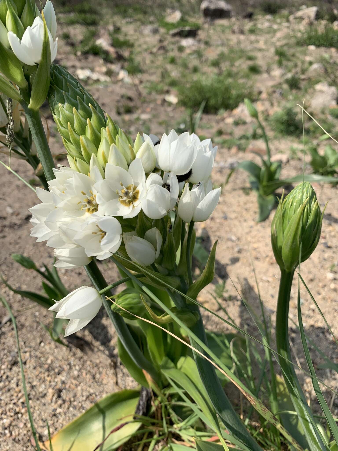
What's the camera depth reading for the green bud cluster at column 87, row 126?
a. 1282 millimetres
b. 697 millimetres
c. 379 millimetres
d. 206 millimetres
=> d.
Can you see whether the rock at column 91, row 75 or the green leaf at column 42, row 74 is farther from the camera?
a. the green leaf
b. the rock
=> b.
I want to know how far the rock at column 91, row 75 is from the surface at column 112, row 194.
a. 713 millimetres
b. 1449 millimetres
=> b.
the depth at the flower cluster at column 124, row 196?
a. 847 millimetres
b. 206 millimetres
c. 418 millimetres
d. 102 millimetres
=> b.
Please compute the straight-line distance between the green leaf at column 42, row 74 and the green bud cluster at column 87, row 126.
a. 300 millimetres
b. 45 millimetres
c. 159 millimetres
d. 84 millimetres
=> b.
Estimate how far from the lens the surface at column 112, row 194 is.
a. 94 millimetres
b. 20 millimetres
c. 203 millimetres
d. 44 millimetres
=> c.
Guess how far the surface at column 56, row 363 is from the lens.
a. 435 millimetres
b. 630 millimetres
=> a.
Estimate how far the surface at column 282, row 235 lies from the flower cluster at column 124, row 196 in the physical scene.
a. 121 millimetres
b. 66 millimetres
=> a.
